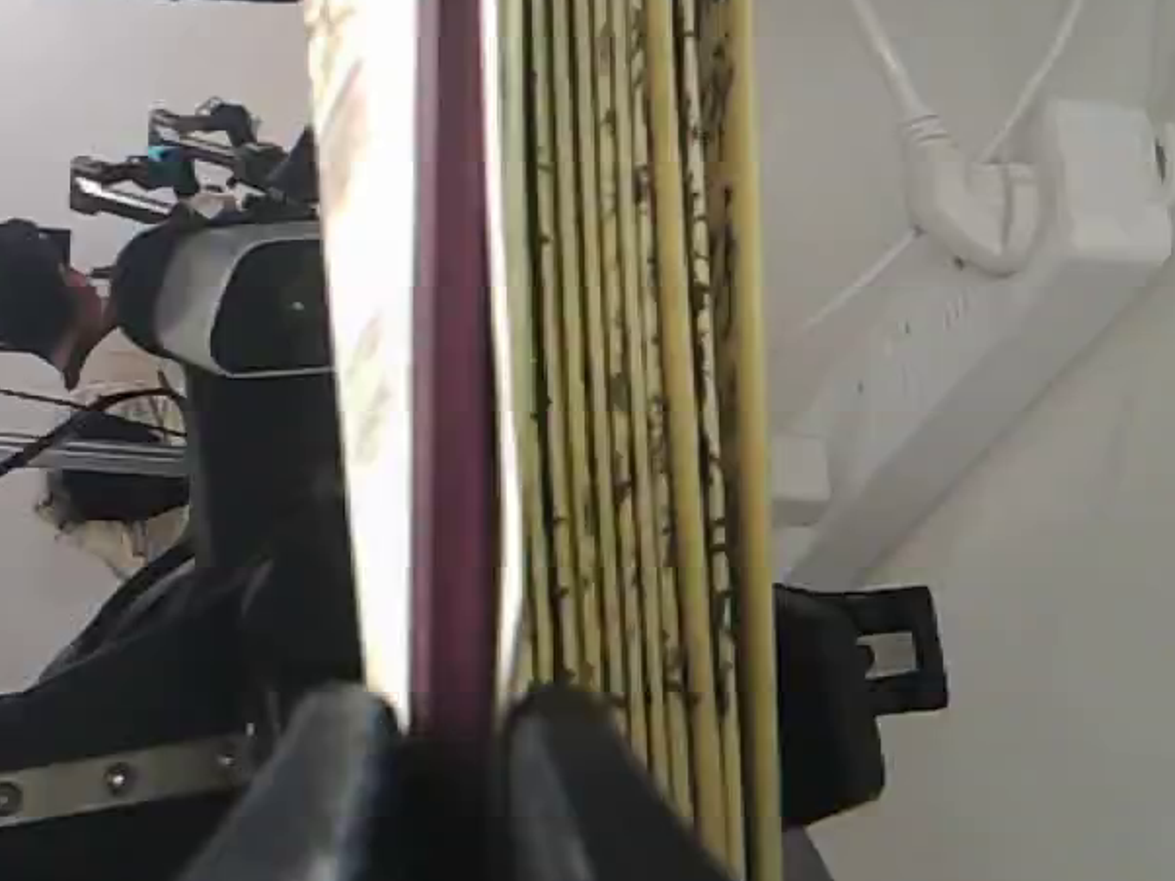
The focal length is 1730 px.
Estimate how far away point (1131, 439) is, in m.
0.51
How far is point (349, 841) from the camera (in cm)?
9.0
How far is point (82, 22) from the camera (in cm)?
335.2
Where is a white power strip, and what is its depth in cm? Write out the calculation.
Pixel: (979, 336)
Edge pixels: (897, 279), (1027, 405)
Apparent size = sqrt((1027 - 897)**2 + (405 - 279)**2) = 181 px
True size ~ 6.2 cm
Distance = focal length * true size / apparent size = 1730 * 6.2 / 181 = 59.3 cm
